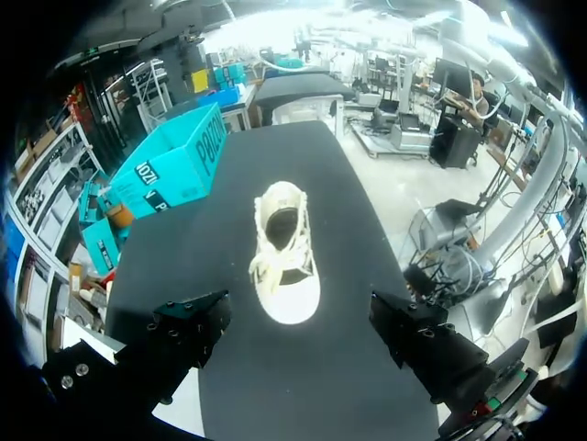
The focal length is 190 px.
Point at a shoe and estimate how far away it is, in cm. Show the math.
Position in the image: (282, 270)
Endpoints: (253, 258), (311, 249)
Span in the image = √((311 − 253)² + (258 − 249)²) = 59 px
Physical span ≈ 8.0 cm
Distance from the camera = focal length × physical span ÷ span in the image = 190 × 8.0 ÷ 59 = 25.8 cm
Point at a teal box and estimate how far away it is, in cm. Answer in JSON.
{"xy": [170, 170], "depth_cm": 37.0}
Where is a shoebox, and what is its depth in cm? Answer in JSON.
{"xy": [233, 71], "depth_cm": 135.9}
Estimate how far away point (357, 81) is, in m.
2.678
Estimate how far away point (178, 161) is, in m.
0.362
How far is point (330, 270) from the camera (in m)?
0.317
